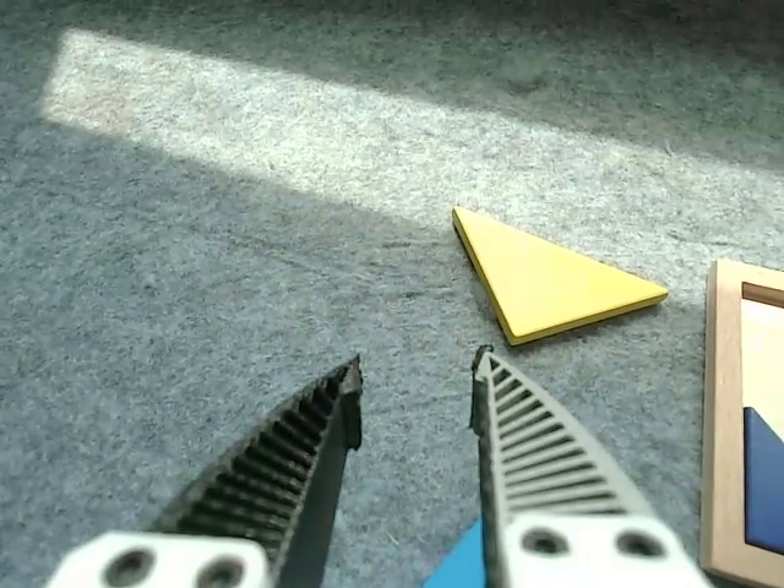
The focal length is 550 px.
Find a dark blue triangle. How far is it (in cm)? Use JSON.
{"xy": [763, 446], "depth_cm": 18.9}
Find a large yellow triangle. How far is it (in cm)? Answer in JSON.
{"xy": [548, 288], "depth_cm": 22.2}
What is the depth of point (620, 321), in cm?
22.5
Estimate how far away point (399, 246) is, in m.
0.245
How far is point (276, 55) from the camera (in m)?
0.313
